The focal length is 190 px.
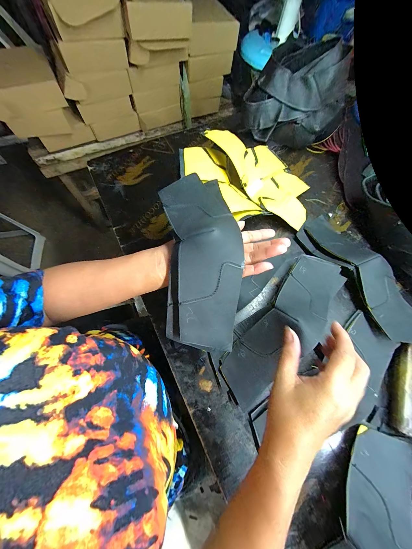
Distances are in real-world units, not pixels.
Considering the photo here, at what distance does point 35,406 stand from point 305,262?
415 millimetres

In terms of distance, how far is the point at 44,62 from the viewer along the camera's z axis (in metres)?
0.697

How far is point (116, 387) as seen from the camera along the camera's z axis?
237 millimetres

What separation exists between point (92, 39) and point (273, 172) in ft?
2.359

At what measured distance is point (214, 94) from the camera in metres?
0.882

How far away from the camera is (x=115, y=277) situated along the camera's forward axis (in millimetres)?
259

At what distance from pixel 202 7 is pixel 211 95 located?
259mm

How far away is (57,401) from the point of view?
166 millimetres

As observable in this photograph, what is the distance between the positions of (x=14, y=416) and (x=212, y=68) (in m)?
1.164

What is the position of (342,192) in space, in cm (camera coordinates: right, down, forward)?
(34.9, -21.1, 48.9)

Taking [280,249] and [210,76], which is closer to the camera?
[280,249]

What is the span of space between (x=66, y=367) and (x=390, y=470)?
458mm

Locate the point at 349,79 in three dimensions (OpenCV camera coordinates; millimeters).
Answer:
(328, -446, 437)

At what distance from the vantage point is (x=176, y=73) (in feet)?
2.467

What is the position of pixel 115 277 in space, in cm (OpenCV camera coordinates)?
(-12.3, 0.4, 25.9)

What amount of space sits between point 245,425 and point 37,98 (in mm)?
1120

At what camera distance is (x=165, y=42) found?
2.123 ft

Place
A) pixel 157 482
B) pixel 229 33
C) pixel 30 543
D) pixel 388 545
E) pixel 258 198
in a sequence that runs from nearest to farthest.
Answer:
pixel 30 543
pixel 157 482
pixel 388 545
pixel 258 198
pixel 229 33

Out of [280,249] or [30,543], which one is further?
[280,249]

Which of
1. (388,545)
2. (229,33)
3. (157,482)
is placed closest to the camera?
(157,482)

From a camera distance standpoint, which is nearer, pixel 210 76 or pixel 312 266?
pixel 312 266

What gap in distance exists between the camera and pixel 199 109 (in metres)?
0.915

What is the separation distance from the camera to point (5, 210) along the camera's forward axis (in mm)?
1253
